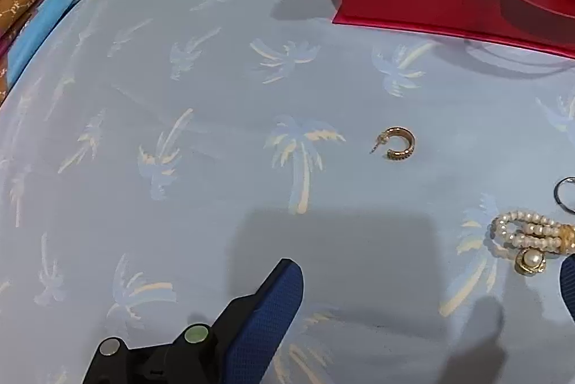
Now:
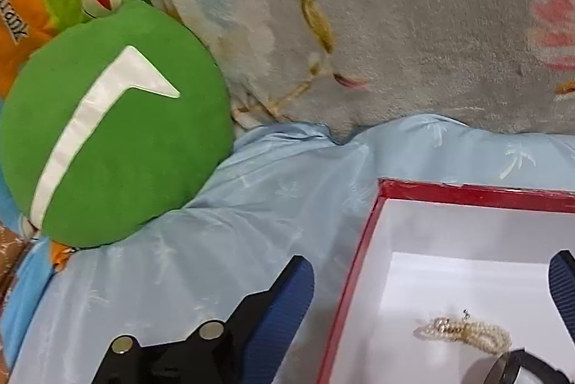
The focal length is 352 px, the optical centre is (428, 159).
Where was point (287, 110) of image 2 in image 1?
out of view
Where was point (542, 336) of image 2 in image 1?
out of view
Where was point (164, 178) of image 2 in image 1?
out of view
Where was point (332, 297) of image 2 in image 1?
out of view
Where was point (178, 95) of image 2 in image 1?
out of view
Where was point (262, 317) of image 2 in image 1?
on the gripper
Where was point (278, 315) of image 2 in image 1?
on the gripper
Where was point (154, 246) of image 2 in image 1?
out of view
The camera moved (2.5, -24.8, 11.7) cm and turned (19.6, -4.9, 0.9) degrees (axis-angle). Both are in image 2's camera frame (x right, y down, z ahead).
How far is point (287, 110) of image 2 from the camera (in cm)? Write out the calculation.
Match in image 1: out of view, so can't triangulate
Estimated depth ~ 43.6 cm
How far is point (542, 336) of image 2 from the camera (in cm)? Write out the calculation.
Match in image 1: out of view, so can't triangulate
Estimated depth ~ 25.3 cm
